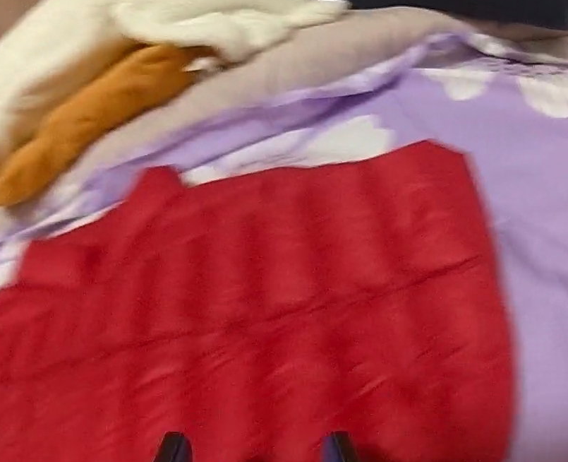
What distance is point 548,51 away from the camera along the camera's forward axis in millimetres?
355

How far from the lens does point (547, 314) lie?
6.89 inches

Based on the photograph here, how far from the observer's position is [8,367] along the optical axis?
285 millimetres

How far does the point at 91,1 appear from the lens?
455mm

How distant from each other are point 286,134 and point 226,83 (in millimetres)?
95

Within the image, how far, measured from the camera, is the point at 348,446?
0.096 m

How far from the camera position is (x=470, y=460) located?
134 millimetres

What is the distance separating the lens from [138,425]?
195mm

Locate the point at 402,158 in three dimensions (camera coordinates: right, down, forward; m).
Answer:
(0.066, -0.043, 0.238)

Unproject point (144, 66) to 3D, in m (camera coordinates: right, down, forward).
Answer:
(-0.146, -0.187, 0.437)

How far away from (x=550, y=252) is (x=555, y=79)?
20.8cm

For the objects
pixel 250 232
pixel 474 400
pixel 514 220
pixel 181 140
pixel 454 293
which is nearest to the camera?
pixel 474 400

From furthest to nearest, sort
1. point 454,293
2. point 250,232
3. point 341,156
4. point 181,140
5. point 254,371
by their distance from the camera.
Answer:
point 181,140 → point 341,156 → point 250,232 → point 254,371 → point 454,293

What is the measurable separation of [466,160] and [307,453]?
16.7 cm

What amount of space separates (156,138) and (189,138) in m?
0.039

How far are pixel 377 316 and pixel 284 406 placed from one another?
0.054m

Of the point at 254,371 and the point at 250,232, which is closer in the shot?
the point at 254,371

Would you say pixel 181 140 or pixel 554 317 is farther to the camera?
pixel 181 140

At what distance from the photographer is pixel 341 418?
0.508 feet

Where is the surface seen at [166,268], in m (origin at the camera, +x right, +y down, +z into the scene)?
(-0.078, 0.024, 0.281)

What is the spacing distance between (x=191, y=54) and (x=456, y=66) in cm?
26.9

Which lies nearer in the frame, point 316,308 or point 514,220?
point 316,308

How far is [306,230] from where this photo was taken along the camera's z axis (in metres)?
0.237
